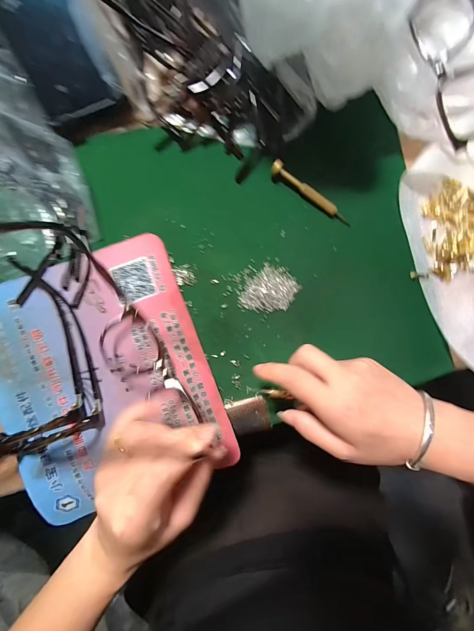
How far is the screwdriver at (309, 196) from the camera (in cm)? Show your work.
Edges: (273, 163), (348, 225)
Actual span across the line of sight ≈ 9.6 cm
Apparent span = √((348 - 273)² + (225 - 163)²) = 97 px
Focal length ≈ 290 px
Depth = focal length × actual span / apparent span = 290 × 9.6 / 97 = 28.7 cm
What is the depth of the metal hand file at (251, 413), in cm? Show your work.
Edges: (230, 421), (269, 410)
Actual span across the line of sight ≈ 4.0 cm
Apparent span = √((269 - 230)² + (421 - 410)²) = 41 px
Depth = focal length × actual span / apparent span = 290 × 4.0 / 41 = 28.3 cm
